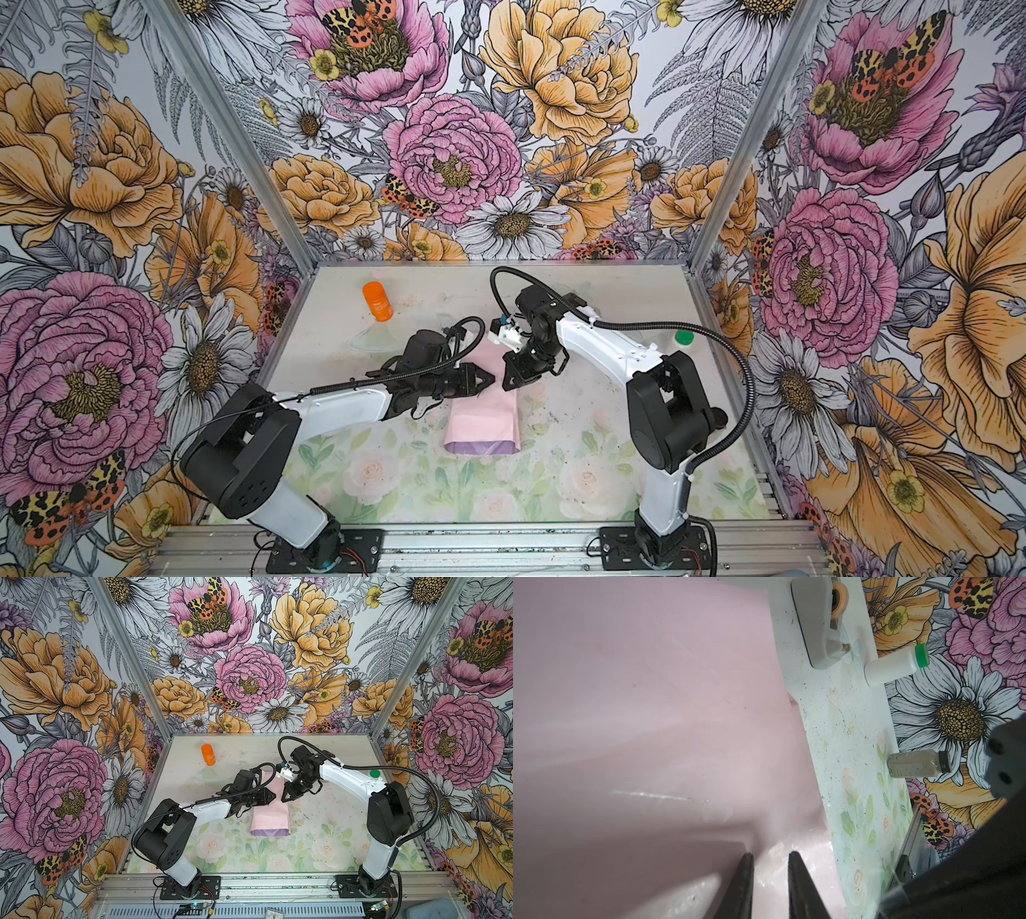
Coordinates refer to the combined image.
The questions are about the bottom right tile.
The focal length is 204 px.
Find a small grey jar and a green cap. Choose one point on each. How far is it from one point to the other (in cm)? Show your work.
Small grey jar: pixel (917, 762), depth ~ 42.7 cm
Green cap: pixel (921, 656), depth ~ 37.6 cm
Difference across the image ~ 18.9 cm
Depth difference = 42.7 - 37.6 = 5.1 cm
Total distance = sqrt(difference across the image**2 + depth difference**2) = sqrt(18.9**2 + 5.1**2) = 19.6 cm
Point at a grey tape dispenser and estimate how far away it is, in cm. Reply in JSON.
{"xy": [818, 621], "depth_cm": 27.3}
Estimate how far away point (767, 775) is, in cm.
10.6
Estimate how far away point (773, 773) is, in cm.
10.9
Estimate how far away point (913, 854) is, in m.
0.514
